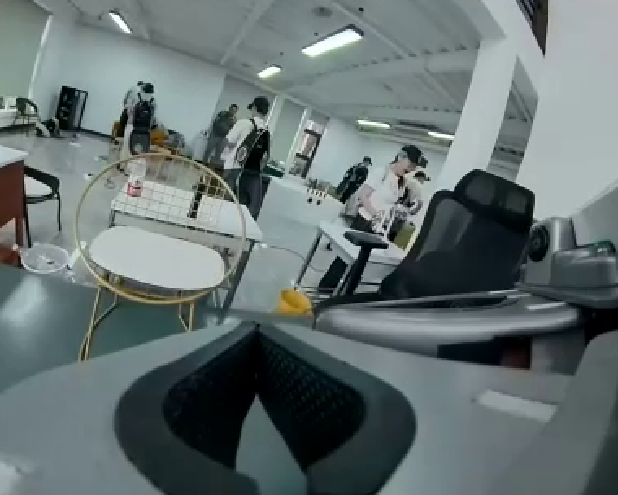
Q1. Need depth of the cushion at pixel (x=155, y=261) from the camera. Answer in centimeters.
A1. 58.2

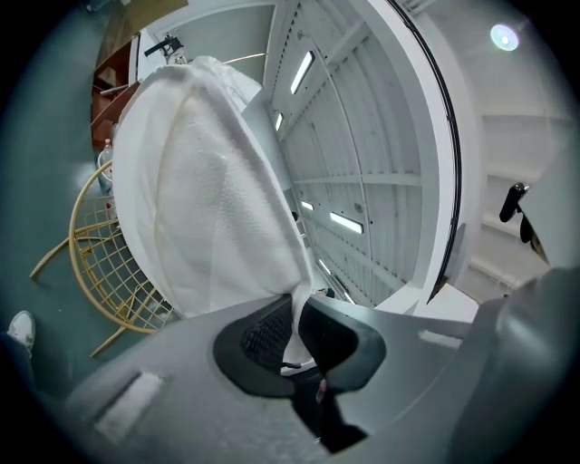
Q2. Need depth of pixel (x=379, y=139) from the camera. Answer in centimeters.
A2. 137.2

